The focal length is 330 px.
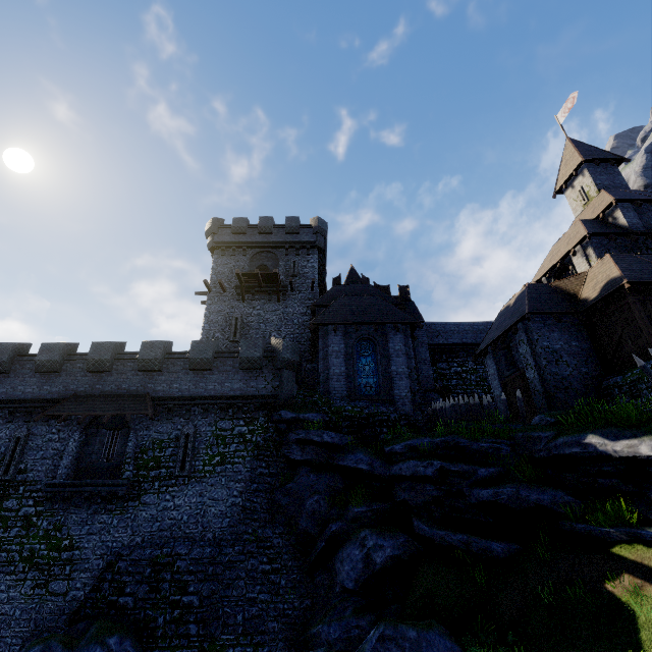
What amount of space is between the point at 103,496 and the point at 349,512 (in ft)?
41.6

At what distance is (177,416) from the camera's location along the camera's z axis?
18891 millimetres

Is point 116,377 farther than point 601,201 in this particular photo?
No

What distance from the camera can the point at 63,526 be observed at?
16.5 meters

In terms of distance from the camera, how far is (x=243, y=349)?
64.7 feet

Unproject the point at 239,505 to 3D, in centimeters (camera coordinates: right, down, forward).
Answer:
(-448, 936, 1697)

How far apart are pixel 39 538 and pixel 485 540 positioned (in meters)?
20.7

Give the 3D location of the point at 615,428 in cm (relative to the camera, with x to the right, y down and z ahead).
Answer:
(911, 322, 1024)

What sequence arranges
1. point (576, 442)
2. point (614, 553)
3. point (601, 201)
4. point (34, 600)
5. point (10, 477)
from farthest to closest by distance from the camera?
point (601, 201) → point (10, 477) → point (34, 600) → point (576, 442) → point (614, 553)

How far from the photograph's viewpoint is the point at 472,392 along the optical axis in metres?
32.3

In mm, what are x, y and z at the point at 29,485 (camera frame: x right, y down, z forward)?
(-15699, 8429, 17234)

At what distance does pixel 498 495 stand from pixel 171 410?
55.0 feet

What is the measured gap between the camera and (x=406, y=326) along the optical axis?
2145 cm

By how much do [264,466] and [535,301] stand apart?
59.5ft

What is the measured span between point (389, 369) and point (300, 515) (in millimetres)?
9423

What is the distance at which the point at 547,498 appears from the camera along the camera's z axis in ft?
35.8

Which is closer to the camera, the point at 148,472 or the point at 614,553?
the point at 614,553

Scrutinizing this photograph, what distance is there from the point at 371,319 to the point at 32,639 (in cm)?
2252

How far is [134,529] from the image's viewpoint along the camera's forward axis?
16.5 metres

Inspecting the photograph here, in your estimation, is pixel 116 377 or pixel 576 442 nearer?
pixel 576 442

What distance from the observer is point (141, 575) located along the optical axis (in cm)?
1533

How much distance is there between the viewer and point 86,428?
738 inches

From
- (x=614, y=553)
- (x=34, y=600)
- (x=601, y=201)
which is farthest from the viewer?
(x=601, y=201)
